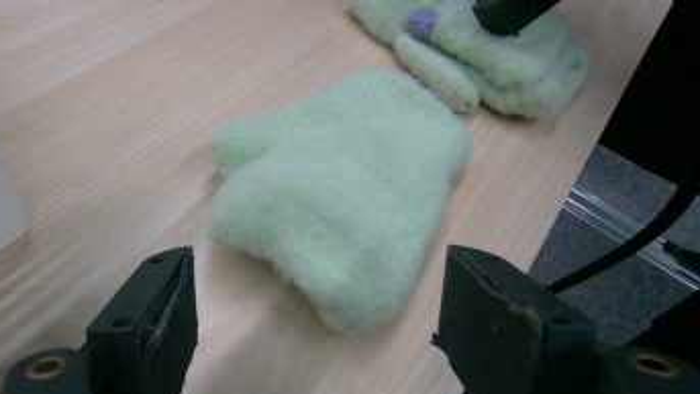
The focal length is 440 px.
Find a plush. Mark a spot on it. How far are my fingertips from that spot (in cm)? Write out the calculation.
Where the fingertips would meet: at (323, 274), depth ≈ 11.4 cm
Plush: at (341, 166), depth ≈ 15.2 cm
Ahead = object depth − fingertip depth = 15.2 − 11.4 = 3.8 cm
Right of the fingertips ≈ 1.0 cm
Down from the fingertips ≈ -3.4 cm
Straight-line distance = √(ahead² + right² + down²) = √(3.8² + 1.0² + (-3.4)²) = 5.2 cm
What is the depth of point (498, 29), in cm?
19.8
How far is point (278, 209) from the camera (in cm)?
13.9
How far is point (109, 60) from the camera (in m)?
0.190
